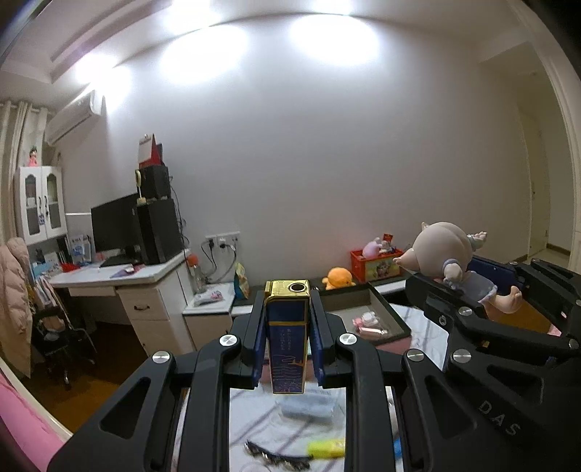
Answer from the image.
1. Is point <430, 314> further away from the camera than point <458, 128>? Write 1 for yes and 0 for no.
0
2. point <285, 312> or point <434, 203> nearer to camera
Should be point <285, 312>.
3. depth of point <147, 194>
Use cm.
Its depth is about 111.5 centimetres.
4. Is point <240, 400> farther from the camera than point <304, 137>, or is it the other way around?
My answer is point <304, 137>.
5. Next, the distance between point <304, 137> and point <430, 314>. Use cm.
About 145.1 centimetres apart.
6. Find the real distance, not the image one, between point <240, 400> and point <458, 128>. Use cm.
229.4 centimetres or so.
